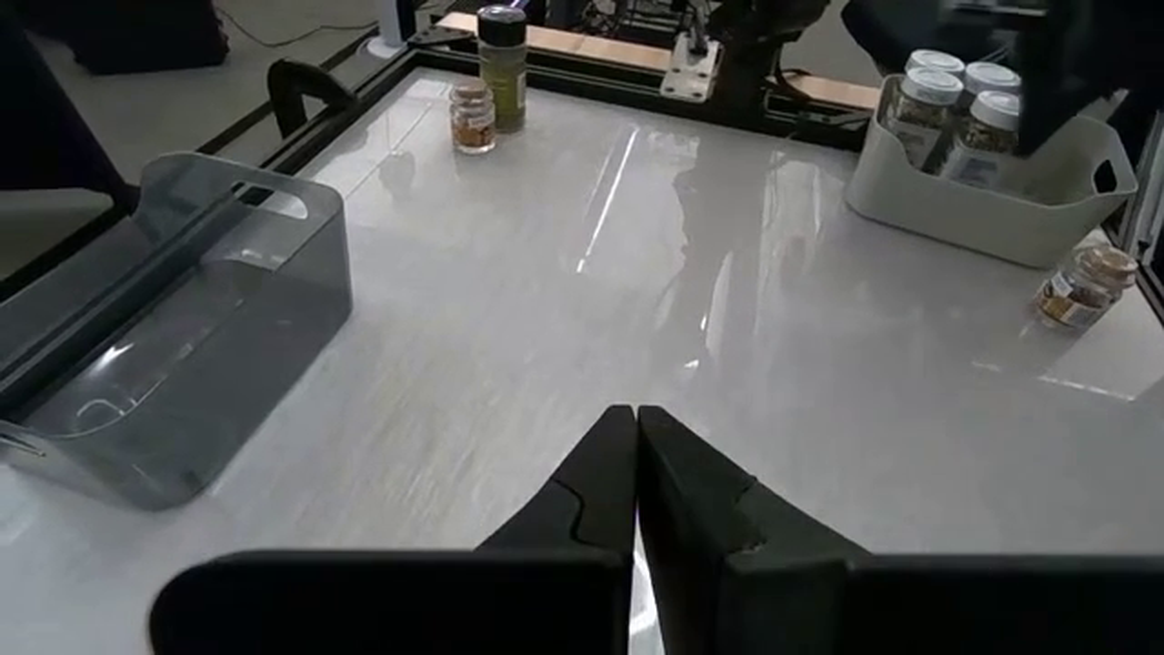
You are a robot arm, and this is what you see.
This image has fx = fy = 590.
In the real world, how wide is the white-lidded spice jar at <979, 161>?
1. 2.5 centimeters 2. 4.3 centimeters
2.

